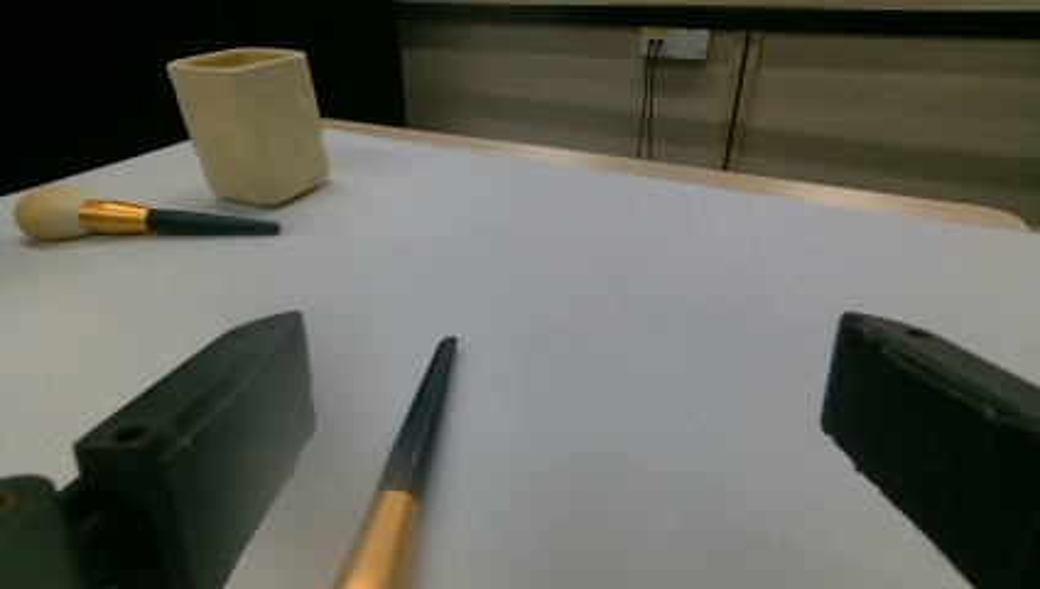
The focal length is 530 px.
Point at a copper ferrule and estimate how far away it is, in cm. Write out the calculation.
Position in the image: (374, 558)
Endpoints: (359, 535), (411, 558)
Size in pixels = √((411 − 359)² + (558 − 535)²) = 57 px
True size ≈ 1.8 cm
Distance = focal length × true size ÷ size in pixels = 530 × 1.8 ÷ 57 = 16.7 cm
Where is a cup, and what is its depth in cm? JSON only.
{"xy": [244, 89], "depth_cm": 38.2}
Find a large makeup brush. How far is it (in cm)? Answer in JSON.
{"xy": [60, 214], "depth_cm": 38.0}
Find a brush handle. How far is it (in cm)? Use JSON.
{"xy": [168, 222], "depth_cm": 39.1}
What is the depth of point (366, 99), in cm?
136.1
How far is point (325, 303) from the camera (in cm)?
31.3
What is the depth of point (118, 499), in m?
0.06
